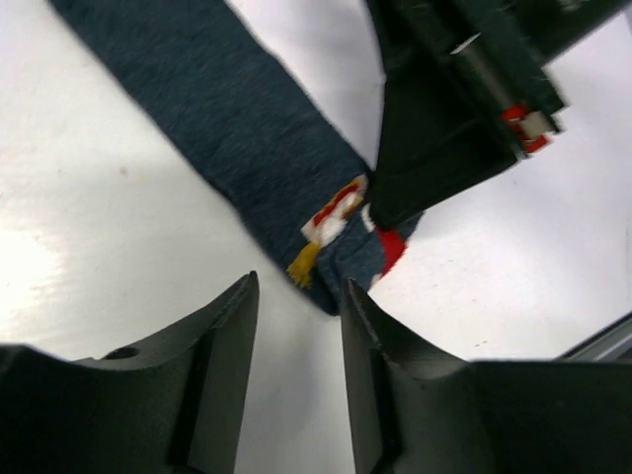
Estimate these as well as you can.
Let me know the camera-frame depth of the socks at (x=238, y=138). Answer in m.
0.196 meters
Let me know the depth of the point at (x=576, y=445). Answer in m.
0.029 meters
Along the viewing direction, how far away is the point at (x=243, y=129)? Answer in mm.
199 millimeters
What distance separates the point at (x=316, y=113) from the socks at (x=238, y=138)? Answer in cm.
5.3 centimeters
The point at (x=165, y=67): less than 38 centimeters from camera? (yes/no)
yes
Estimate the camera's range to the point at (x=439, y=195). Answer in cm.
18.1 centimeters
